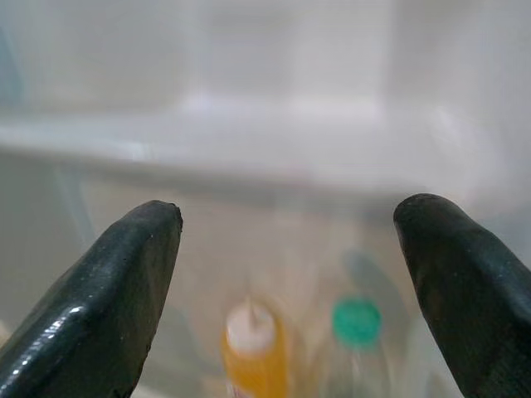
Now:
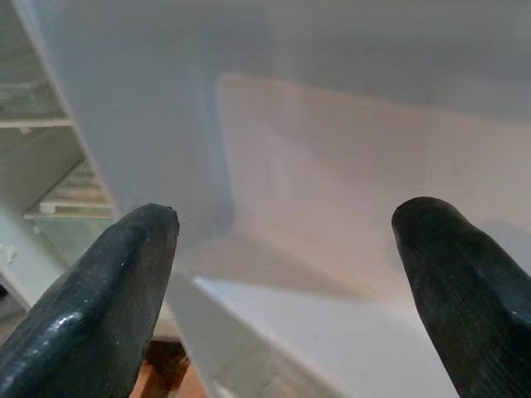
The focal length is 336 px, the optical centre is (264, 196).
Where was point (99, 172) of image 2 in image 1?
out of view
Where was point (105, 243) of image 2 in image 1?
on the gripper
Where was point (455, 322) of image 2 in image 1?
on the gripper
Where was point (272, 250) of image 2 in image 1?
[51, 94]
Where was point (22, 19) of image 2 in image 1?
out of view
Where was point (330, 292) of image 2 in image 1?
[110, 102]
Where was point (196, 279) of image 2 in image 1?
out of view
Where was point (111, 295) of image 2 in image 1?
on the gripper
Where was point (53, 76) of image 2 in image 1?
out of view
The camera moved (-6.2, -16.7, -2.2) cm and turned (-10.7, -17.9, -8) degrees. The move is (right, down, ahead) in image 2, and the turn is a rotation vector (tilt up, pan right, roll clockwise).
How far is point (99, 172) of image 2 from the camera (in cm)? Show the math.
Same point in image 1: out of view, so can't triangulate
Depth ≈ 21.1 cm
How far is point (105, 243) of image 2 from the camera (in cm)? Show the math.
Same point in image 1: it moves with the camera, so can't triangulate
Depth ≈ 6.9 cm
